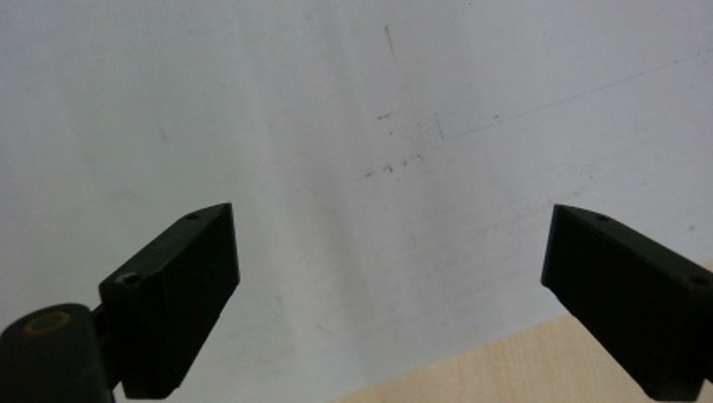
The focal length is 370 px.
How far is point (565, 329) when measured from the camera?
21.8 centimetres

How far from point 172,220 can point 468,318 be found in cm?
17.1

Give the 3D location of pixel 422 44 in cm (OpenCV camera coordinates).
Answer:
(3.5, -8.2, 19.1)

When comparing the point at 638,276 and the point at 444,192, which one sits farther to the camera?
the point at 444,192

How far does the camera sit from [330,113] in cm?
19.0

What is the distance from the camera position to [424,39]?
19.1 cm

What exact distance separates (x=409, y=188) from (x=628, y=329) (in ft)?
0.434

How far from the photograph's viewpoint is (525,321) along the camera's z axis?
214 millimetres

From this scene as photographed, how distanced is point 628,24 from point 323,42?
0.169 metres

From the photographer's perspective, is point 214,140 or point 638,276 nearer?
point 638,276

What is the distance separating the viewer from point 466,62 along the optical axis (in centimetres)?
19.5

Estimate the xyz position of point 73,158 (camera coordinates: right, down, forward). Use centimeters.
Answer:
(-14.0, -2.1, 18.0)

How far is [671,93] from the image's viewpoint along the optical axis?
20.8cm

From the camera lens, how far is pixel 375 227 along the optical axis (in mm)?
199

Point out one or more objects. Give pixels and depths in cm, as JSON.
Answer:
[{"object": "white sheet", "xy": [337, 126], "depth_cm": 19.1}]

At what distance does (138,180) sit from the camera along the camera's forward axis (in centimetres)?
18.4

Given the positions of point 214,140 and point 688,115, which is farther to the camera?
point 688,115

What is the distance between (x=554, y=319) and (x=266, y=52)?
22.1 centimetres
